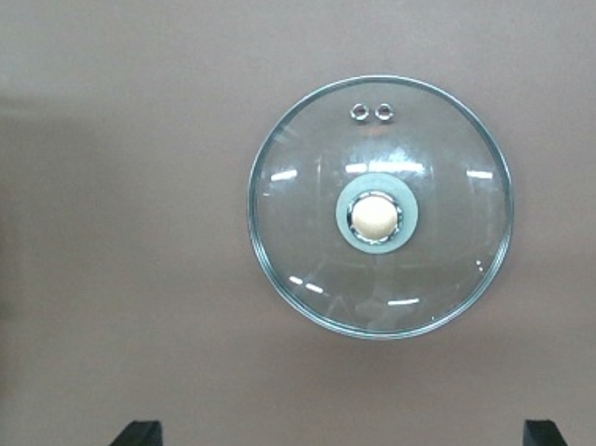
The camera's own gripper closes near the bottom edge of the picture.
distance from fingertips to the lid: 37.4 cm
